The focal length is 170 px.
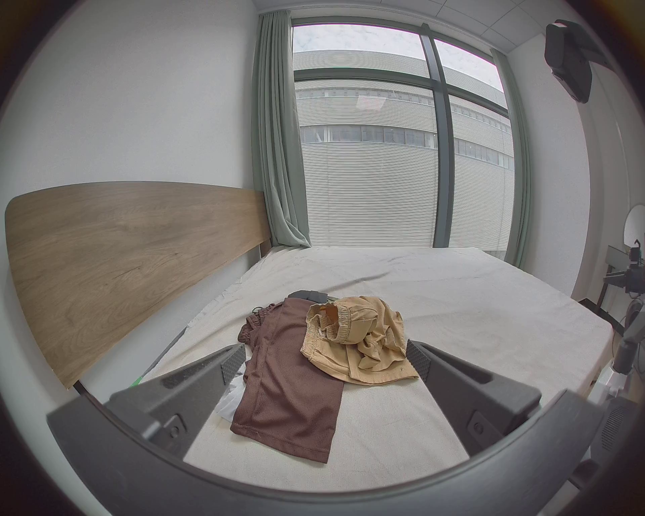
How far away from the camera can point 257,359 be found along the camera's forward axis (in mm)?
330

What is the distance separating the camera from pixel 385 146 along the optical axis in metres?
1.30

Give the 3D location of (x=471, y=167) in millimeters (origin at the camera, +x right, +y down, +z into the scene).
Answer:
(1432, -870, 1221)

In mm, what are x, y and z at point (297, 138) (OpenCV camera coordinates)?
(-187, -934, 1189)

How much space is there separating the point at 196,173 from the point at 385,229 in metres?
1.44

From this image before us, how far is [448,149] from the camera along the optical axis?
3.873ft

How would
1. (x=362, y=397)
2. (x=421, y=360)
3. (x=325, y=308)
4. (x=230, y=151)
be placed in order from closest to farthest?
1. (x=421, y=360)
2. (x=362, y=397)
3. (x=325, y=308)
4. (x=230, y=151)

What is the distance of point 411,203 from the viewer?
1.44m

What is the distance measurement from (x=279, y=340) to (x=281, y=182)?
46.71 inches

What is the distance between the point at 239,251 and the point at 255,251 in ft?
1.43

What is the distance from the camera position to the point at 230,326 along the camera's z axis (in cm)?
49.5

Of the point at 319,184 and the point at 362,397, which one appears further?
the point at 319,184

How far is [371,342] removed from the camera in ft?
1.26

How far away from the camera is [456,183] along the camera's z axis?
1.28m

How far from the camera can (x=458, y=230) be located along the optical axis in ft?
4.60

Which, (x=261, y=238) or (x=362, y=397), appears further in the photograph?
(x=261, y=238)

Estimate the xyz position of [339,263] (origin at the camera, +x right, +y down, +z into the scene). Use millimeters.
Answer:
(109, 30, 1068)

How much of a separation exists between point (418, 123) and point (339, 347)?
1.89 m

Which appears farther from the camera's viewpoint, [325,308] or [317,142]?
[317,142]

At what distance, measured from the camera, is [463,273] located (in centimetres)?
84.2

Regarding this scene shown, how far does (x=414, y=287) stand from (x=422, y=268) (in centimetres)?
28.4

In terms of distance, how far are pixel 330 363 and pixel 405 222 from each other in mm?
1476

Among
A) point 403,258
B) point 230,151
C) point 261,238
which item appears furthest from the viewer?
point 261,238
